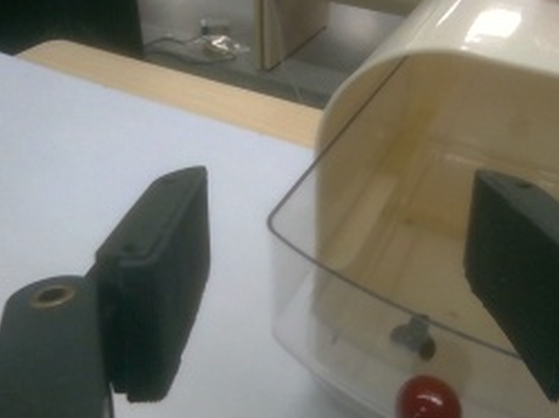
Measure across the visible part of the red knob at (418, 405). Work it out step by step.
Real span ≈ 1.6 cm
Opposite edges: (396, 405), (459, 405)
Apparent span = 459 − 396 = 63 px
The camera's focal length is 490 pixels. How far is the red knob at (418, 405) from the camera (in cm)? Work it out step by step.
Depth = focal length × real span / apparent span = 490 × 1.6 / 63 = 12.4 cm
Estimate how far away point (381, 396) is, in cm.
15.5
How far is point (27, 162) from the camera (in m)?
0.434
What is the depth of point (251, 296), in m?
0.330
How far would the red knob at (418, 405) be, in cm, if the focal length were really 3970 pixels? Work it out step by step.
Depth = focal length × real span / apparent span = 3970 × 1.6 / 63 = 100.8 cm
